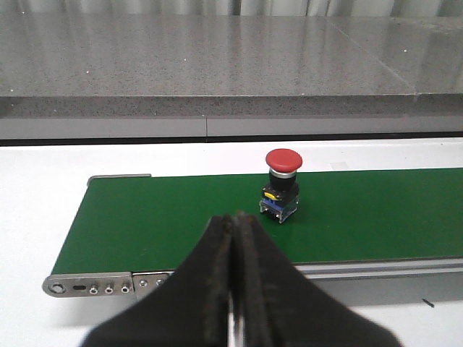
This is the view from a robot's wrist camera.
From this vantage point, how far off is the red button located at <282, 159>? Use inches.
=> 13.8
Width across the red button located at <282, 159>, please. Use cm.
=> 3.5
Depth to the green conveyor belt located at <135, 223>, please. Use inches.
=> 15.4
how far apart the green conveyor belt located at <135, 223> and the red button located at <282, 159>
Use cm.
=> 17.5
